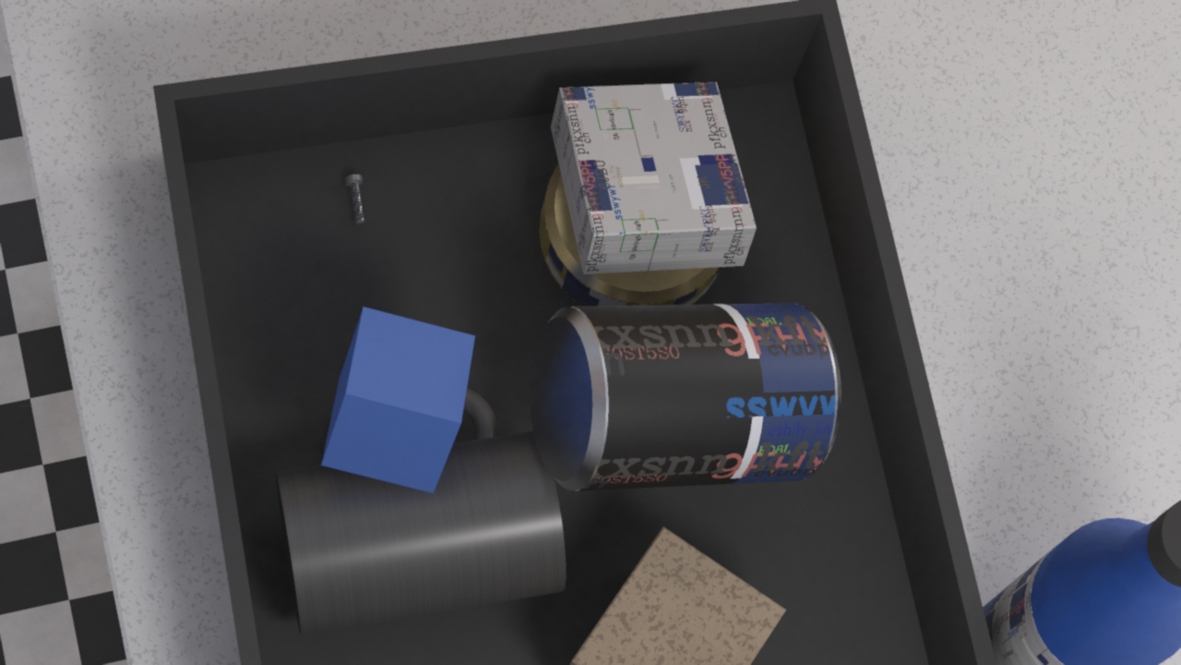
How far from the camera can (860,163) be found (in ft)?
3.565

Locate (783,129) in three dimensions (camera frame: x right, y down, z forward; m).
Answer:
(0.090, -0.094, 1.167)

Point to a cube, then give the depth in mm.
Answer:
(399,400), 990 mm

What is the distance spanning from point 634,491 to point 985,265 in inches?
7.84

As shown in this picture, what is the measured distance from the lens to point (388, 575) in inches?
40.15

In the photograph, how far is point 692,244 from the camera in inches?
41.88

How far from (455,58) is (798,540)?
0.847 ft

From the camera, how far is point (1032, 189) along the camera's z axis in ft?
3.851

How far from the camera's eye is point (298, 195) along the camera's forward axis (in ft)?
3.713

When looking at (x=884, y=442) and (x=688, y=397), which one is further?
(x=884, y=442)

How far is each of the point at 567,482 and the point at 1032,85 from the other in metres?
0.336

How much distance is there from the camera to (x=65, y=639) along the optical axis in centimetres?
184.3

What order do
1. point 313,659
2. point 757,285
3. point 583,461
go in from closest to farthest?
point 583,461 < point 313,659 < point 757,285

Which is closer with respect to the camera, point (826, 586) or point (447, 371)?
point (447, 371)

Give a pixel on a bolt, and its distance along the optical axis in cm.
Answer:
[355, 195], 112.9 cm

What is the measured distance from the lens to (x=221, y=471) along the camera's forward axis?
1.015 meters

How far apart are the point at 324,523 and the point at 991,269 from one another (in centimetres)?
34.2

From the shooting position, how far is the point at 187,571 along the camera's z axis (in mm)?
1076

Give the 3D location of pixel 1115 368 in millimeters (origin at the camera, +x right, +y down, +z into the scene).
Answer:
(240, 16, 1150)
